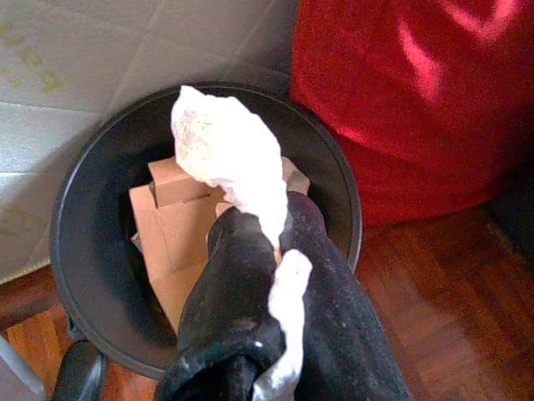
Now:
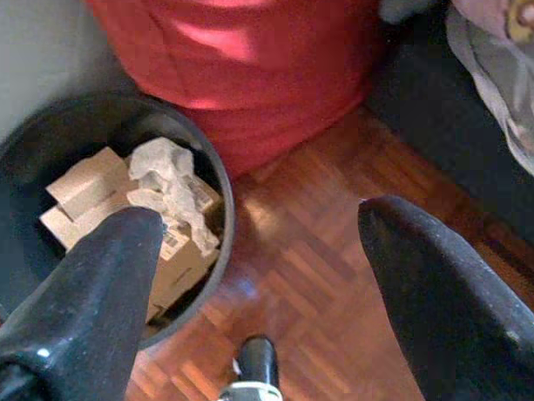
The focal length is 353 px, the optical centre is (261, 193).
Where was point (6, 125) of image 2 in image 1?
[148, 85]
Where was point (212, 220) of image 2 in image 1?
hidden
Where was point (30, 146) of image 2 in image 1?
[156, 115]
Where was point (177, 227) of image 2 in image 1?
hidden
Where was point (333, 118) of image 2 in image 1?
[451, 209]
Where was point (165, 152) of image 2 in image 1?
[284, 172]
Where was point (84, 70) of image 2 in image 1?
[239, 63]
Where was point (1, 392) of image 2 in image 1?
on the gripper
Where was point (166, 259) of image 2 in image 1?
hidden
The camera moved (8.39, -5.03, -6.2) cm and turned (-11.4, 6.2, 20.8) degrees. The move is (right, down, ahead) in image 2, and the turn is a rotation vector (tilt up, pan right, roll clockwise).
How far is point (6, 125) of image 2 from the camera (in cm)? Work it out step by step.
Same point in image 1: (148, 85)
Lens distortion: small
With the camera's turn undone = (148, 85) rotated by (11.4, -6.2, -20.8) degrees = (45, 59)
Shift in y = 59 - 125 = -66 px
Pixels from centre = 59 - 193 = -134 px
Depth = (focal length · move down - pixels from centre · move ahead) / shift = (353 · (-5.03) - (-134) · (-6.2)) / (-66) = (-1775.59 - 830.8) / (-66) = -2606.39 / (-66) = 39.5 cm
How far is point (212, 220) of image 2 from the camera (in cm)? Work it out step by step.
Same point in image 1: hidden, so can't triangulate
Depth by eye ≈ 49.4 cm
